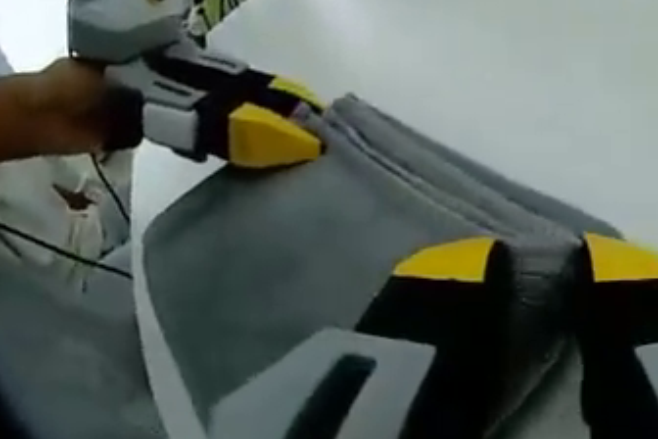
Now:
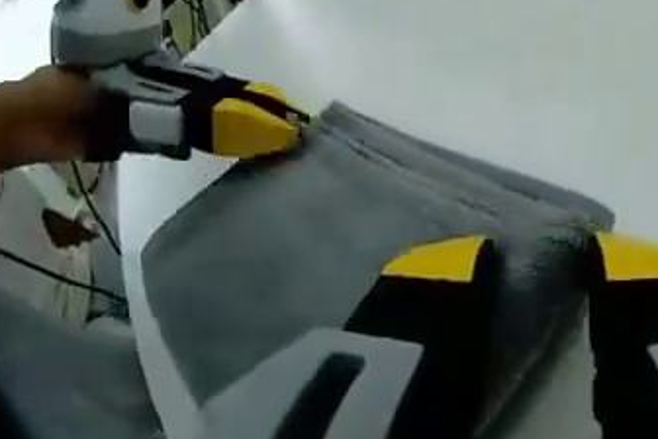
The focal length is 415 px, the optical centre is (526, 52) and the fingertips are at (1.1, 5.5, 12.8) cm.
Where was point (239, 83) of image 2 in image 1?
[264, 78]
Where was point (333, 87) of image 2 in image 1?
[359, 75]
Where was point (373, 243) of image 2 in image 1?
[383, 243]
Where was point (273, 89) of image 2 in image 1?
[298, 85]
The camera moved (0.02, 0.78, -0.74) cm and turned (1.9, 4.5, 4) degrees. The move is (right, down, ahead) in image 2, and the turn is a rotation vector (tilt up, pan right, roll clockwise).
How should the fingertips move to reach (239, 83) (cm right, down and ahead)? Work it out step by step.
In image 1: (264, 78)
Lens distortion: too large to triangulate
Estimated depth ≈ 21.0 cm
Right of the camera ≈ -17.7 cm
Down from the camera ≈ 1.9 cm
Offset = (right, down, depth) - fingertips = (-17.7, 1.9, 21.0) - (1.1, 5.5, 12.8) = (-18.8, -3.6, 8.2) cm
If I closed now, would that point be between the fingertips? no
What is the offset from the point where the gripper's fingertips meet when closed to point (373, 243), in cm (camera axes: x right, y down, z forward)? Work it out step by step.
In image 1: (383, 243)
Lens distortion: large, but it has little effect on this depth
Corrected for the turn = (383, 243) rotated by (-1.9, -4.5, -4) degrees = (358, 277)
Parallax in y = 277 - 243 = 34 px
Pixels from centre = 277 - 52 = 225 px
Depth = (focal length * move down - pixels from centre * move ahead) / parallax = (415 * 0.78 - 225 * (-0.74)) / 34 = (323.7 - (-166.5)) / 34 = 490.2 / 34 = 14.4 cm
Right of the camera ≈ -6.1 cm
Down from the camera ≈ 7.6 cm
Offset = (right, down, depth) - fingertips = (-6.1, 7.6, 14.4) - (1.1, 5.5, 12.8) = (-7.2, 2.1, 1.6) cm
If I closed now, would that point be between the fingertips? no
